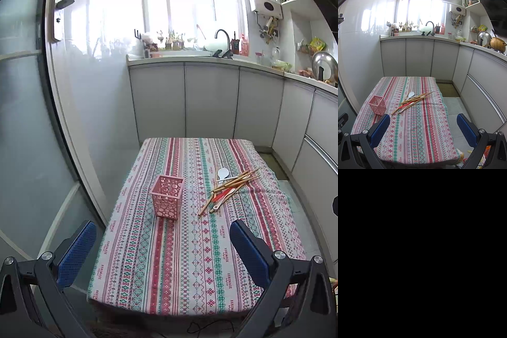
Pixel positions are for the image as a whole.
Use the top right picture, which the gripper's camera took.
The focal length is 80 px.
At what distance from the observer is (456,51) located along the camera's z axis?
109.8cm

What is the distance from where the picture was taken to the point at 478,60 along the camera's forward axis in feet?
2.177

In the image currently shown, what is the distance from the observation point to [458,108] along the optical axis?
91.9 cm

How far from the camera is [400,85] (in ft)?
2.346

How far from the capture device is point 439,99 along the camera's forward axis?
585 mm

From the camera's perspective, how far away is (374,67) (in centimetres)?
94.0

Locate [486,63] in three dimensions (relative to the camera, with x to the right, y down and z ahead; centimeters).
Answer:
(58.0, -20.7, 53.7)

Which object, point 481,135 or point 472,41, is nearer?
point 481,135

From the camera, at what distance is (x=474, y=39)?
1140 mm

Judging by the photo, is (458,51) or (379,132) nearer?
(379,132)

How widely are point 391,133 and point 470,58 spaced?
3.436ft

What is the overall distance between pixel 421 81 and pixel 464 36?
1.362 meters

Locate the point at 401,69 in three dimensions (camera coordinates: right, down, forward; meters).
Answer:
(-0.338, -0.244, 1.243)

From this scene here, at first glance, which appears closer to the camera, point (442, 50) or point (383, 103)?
point (383, 103)

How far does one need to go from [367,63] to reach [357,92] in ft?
1.185

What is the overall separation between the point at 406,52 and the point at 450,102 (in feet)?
3.136

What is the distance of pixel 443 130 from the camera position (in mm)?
370
